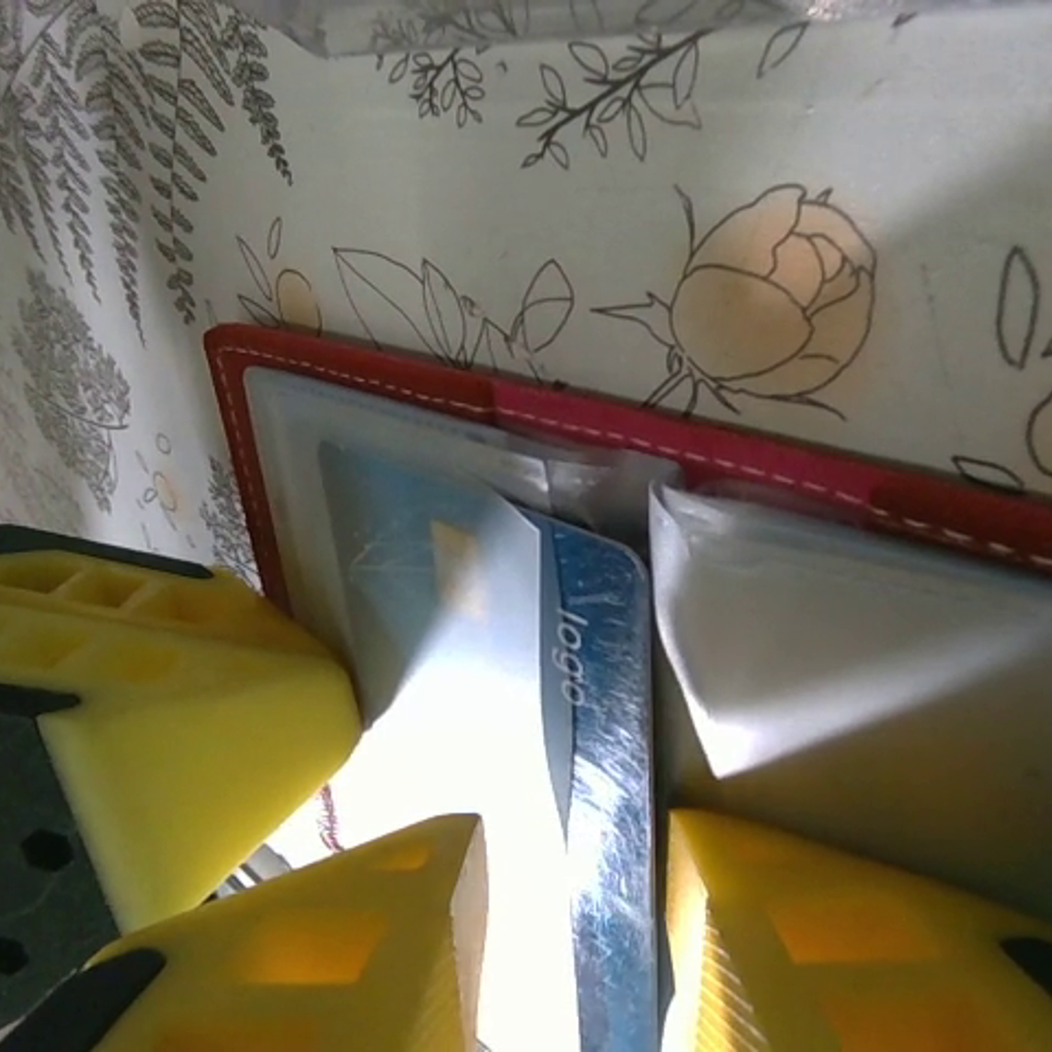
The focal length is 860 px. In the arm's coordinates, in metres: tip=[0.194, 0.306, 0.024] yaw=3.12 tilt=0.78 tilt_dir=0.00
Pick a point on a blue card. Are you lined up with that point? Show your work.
Blue card: at (601, 702)
Spot straight below the gripper: (631, 807)
Offset right in the picture ≈ -0.004 m
Offset up in the picture ≈ 0.013 m
Picture right, in the arm's axes = (cos(yaw), sin(yaw)) = (cos(3.12), sin(3.12)) = (-1.000, 0.022)
Picture up, in the arm's axes = (-sin(yaw), cos(yaw)) = (-0.022, -1.000)
Move = offset right × picture right + offset up × picture up = -0.004 × (-1.000, 0.022) + 0.013 × (-0.022, -1.000) = (0.004, -0.013) m
Target = tip + move = (0.194, 0.306) + (0.004, -0.013) = (0.198, 0.293) m
Distance to move = √(0.004² + (-0.013)²) = 0.014 m
Lined up (within 0.02 m)? 0.014 < 0.02, so yes
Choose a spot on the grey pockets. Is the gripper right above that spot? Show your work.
Grey pockets: at (912, 724)
Spot straight below the gripper: (631, 807)
Offset right in the picture ≈ 0.028 m
Offset up in the picture ≈ 0.027 m
Picture right, in the arm's axes = (cos(yaw), sin(yaw)) = (cos(3.12), sin(3.12)) = (-1.000, 0.022)
Picture up, in the arm's axes = (-sin(yaw), cos(yaw)) = (-0.022, -1.000)
Move = offset right × picture right + offset up × picture up = 0.028 × (-1.000, 0.022) + 0.027 × (-0.022, -1.000) = (-0.029, -0.026) m
Target = tip + move = (0.194, 0.306) + (-0.029, -0.026) = (0.165, 0.280) m
Distance to move = √((-0.029)² + (-0.026)²) = 0.039 m
Lined up (within 0.02 m)? 0.039 ≥ 0.02, so no
